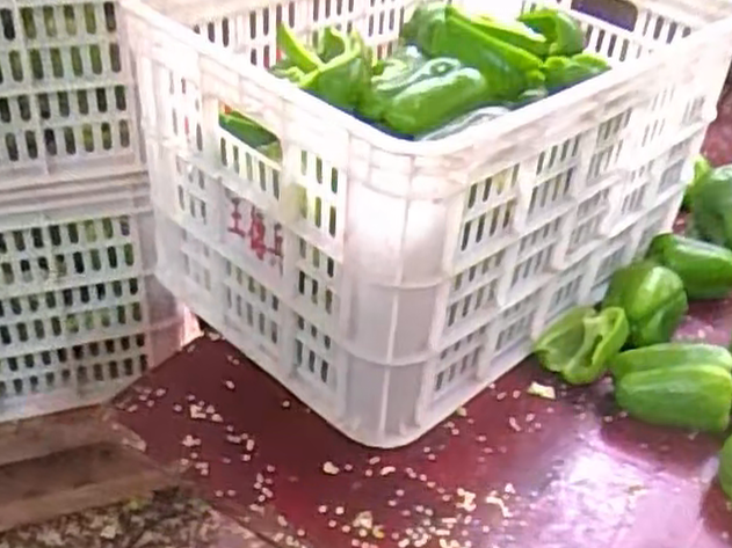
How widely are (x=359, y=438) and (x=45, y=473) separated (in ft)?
1.681

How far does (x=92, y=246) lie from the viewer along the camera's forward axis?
0.878 m

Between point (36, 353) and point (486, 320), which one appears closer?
point (486, 320)

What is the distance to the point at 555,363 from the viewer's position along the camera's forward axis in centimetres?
79.3

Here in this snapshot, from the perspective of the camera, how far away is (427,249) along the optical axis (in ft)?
1.978

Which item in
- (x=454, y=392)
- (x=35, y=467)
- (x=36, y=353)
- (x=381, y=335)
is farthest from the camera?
(x=35, y=467)

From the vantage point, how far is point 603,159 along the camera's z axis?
72.2cm

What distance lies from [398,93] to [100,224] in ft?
1.158

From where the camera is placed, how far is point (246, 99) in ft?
2.069

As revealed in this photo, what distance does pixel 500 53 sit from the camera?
27.79 inches

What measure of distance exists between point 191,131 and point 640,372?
1.437 feet

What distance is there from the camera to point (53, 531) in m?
1.047

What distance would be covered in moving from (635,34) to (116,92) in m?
0.539

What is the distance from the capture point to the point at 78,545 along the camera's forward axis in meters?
1.037

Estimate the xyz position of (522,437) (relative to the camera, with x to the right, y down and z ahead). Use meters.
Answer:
(0.137, 0.142, 0.744)

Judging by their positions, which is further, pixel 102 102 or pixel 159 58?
pixel 102 102

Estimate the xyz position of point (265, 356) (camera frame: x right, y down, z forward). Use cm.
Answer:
(-8.9, 7.4, 78.8)

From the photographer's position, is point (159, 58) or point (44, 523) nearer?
point (159, 58)

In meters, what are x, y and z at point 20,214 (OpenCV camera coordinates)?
(-0.324, -0.057, 0.836)

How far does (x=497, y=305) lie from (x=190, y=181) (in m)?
0.287

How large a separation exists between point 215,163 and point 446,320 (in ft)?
0.757

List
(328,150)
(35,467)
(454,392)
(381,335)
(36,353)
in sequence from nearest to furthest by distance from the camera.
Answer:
1. (328,150)
2. (381,335)
3. (454,392)
4. (36,353)
5. (35,467)

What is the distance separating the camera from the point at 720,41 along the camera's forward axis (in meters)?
0.762
